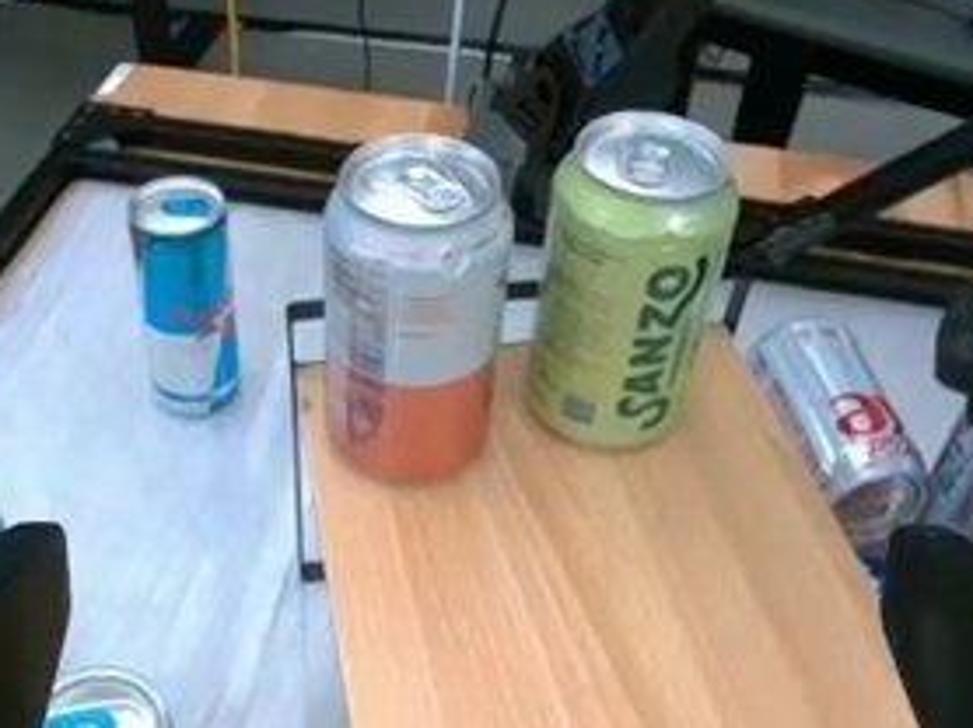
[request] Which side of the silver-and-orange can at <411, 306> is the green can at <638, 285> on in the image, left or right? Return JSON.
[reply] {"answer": "right"}
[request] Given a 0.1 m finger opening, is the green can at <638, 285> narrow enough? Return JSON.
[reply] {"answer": true}
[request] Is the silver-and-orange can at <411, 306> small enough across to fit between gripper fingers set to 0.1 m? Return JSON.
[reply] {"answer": true}
